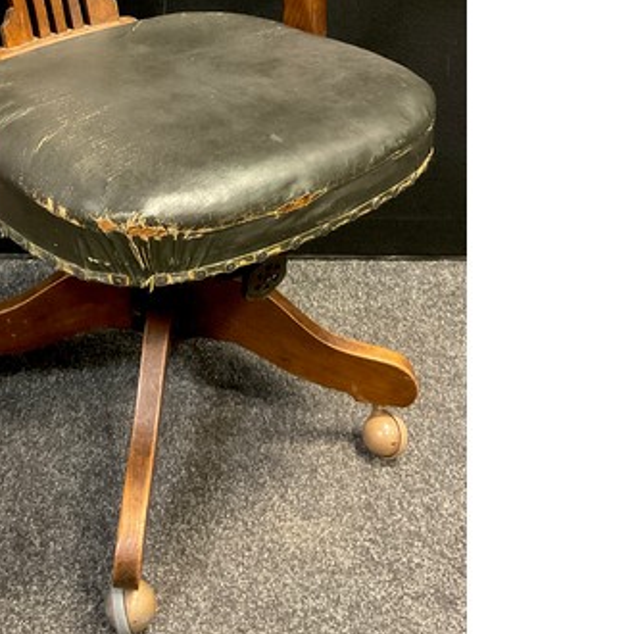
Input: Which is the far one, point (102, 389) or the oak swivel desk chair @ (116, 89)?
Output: Point (102, 389) is further away.
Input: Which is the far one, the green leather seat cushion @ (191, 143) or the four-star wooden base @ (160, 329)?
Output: The four-star wooden base is further away.
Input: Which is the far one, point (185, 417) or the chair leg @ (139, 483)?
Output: Point (185, 417) is further away.
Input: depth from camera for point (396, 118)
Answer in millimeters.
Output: Depth: 1552 mm.
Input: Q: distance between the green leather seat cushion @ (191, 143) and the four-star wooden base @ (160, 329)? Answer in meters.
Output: Best guess: 0.317 m.
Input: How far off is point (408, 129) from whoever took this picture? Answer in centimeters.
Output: Roughly 155.3 cm.
